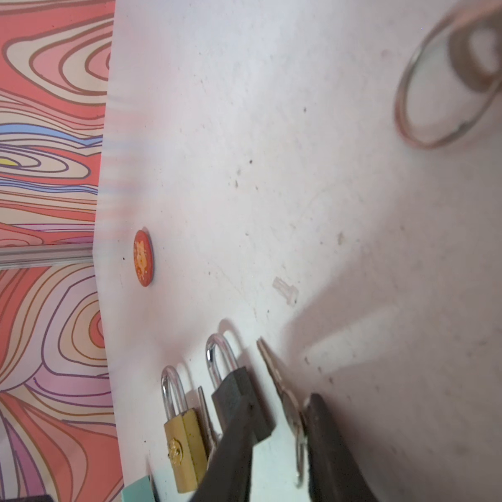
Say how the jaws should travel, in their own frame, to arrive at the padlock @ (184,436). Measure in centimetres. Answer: Left 5.4 cm, down 8.5 cm, forward 4.5 cm.
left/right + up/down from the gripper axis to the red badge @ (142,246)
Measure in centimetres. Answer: Left 11.7 cm, down 2.4 cm.
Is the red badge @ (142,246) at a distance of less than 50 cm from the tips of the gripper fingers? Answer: Yes.
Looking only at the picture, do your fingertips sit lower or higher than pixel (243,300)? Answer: Lower.
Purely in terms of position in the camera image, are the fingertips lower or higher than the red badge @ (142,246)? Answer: Lower.
